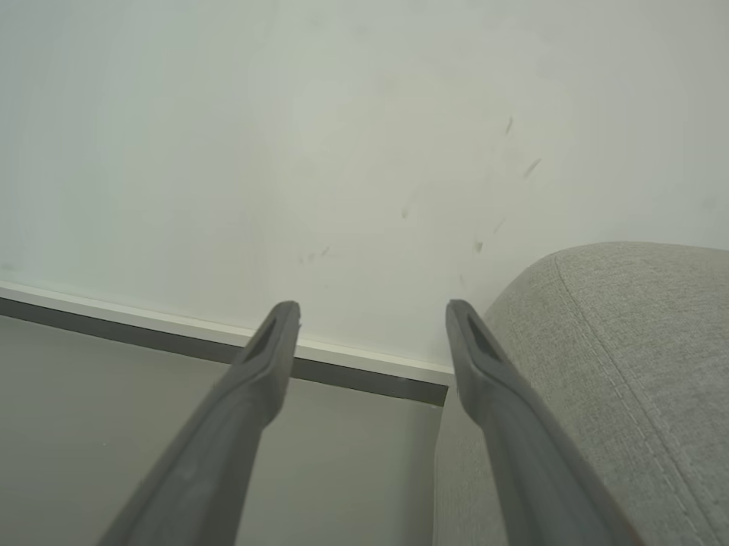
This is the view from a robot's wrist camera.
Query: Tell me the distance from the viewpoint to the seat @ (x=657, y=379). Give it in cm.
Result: 13.0
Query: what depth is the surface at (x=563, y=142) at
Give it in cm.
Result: 35.2
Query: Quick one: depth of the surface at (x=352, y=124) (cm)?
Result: 38.7
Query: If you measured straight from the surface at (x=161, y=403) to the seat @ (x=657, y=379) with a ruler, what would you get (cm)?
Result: 53.7
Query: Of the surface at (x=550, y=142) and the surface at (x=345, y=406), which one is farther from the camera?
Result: surface at (x=345, y=406)
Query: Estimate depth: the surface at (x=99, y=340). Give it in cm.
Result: 57.4
